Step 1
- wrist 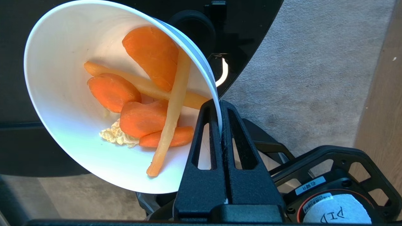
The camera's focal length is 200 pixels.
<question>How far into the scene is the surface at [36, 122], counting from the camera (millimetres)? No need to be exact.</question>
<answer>339 millimeters</answer>
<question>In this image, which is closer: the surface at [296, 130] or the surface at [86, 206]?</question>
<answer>The surface at [296, 130]</answer>
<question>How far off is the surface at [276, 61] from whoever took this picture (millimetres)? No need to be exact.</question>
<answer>693 millimeters</answer>
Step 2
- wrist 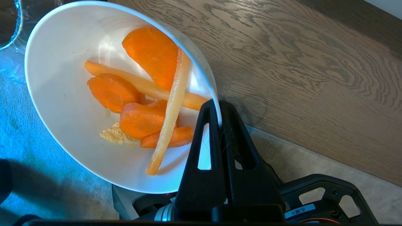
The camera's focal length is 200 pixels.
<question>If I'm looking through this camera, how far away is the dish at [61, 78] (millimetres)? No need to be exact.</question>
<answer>133 millimeters</answer>
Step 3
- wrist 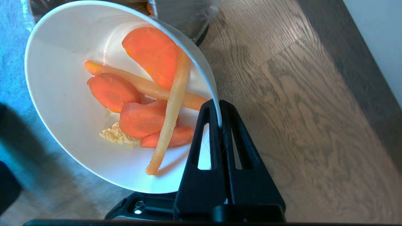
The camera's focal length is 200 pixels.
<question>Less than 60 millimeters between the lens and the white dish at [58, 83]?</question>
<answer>No</answer>
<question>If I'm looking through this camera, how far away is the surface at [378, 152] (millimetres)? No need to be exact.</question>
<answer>574 millimeters</answer>
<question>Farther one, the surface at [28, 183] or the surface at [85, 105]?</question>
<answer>The surface at [28, 183]</answer>
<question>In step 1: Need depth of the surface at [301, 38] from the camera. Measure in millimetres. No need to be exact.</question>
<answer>642 millimeters</answer>
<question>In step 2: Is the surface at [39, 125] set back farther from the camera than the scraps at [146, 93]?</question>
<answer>Yes</answer>
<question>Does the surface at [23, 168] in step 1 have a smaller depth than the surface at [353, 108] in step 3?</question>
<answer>Yes</answer>
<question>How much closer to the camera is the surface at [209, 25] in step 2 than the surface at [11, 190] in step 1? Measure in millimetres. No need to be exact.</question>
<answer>448 millimeters</answer>
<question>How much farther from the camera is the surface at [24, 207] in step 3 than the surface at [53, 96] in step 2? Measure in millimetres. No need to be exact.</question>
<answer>952 millimeters</answer>
